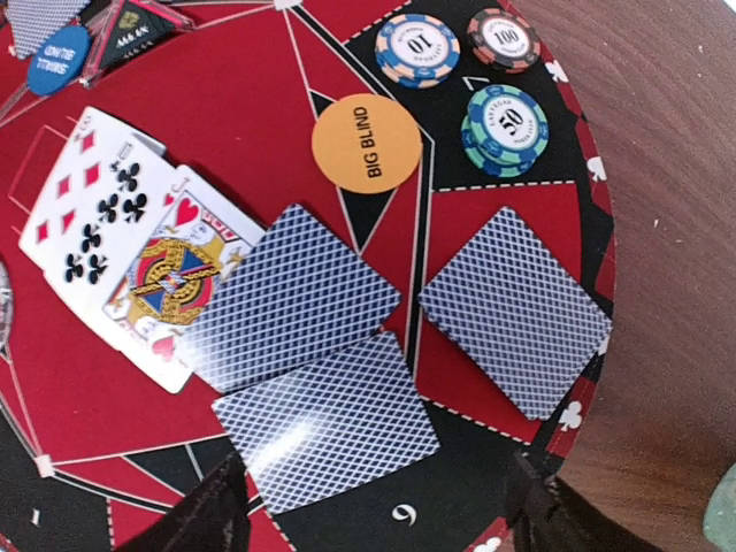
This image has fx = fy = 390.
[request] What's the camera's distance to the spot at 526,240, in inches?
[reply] Maybe 6.8 inches.
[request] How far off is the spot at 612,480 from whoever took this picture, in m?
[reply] I'd estimate 0.176 metres.
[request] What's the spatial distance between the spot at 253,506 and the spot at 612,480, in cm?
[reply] They're about 19.7 centimetres apart.
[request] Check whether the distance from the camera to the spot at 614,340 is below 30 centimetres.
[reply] Yes.
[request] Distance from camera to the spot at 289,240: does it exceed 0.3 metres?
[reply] No.
